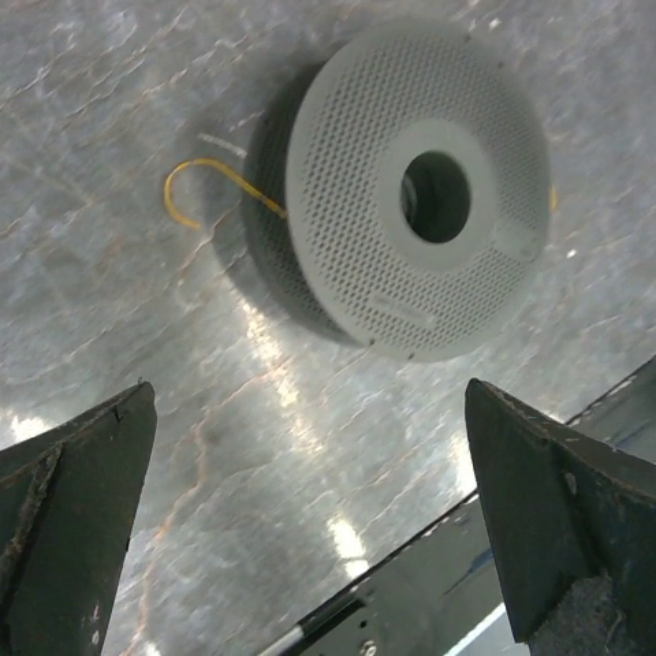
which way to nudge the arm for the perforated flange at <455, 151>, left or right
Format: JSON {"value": "right"}
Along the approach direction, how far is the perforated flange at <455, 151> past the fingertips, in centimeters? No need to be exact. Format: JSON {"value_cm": 21}
